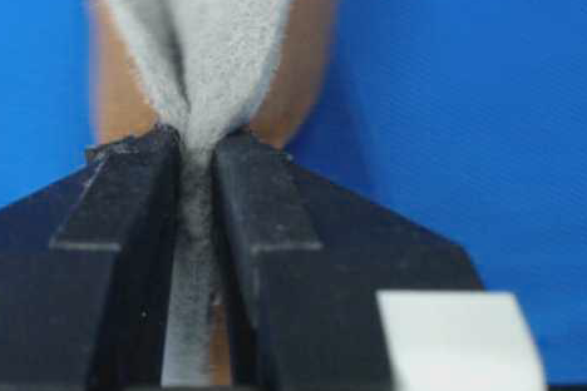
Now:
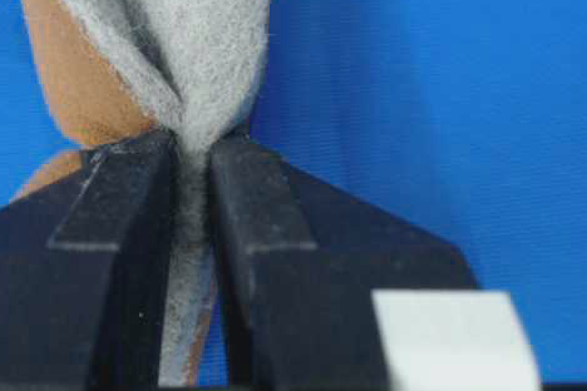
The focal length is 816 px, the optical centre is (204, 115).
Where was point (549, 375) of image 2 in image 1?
hidden
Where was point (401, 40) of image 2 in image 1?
hidden
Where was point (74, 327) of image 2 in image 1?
on the gripper
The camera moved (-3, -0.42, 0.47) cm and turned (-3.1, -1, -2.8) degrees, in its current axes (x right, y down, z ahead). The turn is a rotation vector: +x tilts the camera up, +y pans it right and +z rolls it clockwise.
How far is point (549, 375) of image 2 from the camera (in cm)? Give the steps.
Same point in image 1: hidden, so can't triangulate
Depth ≈ 16.6 cm
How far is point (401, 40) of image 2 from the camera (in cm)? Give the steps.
Same point in image 1: hidden, so can't triangulate
Depth ≈ 17.6 cm
